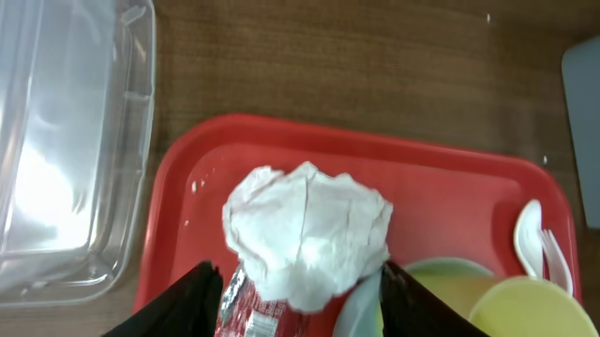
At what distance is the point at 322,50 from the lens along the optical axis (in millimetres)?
229

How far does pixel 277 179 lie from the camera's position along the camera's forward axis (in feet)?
0.581

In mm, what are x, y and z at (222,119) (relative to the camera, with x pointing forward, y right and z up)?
(187, -48, 31)

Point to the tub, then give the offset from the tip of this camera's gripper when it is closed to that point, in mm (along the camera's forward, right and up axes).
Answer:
(56, 168), offset (75, -137, 34)

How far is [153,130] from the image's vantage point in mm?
191

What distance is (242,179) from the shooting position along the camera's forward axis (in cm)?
19.6

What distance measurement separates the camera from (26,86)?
175 millimetres

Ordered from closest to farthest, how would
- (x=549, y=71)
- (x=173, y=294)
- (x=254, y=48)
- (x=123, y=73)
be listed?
(x=173, y=294)
(x=123, y=73)
(x=254, y=48)
(x=549, y=71)

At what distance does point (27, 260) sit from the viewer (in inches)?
6.30

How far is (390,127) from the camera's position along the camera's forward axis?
9.13 inches

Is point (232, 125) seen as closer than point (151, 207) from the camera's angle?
No

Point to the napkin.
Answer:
(305, 233)

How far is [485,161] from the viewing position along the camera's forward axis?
22.9 centimetres

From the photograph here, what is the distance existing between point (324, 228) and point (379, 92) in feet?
0.408

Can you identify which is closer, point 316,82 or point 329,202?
point 329,202

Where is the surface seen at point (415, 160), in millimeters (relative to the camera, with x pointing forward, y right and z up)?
(224, 84, 6)

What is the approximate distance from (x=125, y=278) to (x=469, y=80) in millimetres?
293

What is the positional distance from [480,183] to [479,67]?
10.4cm

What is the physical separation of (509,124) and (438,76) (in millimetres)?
77
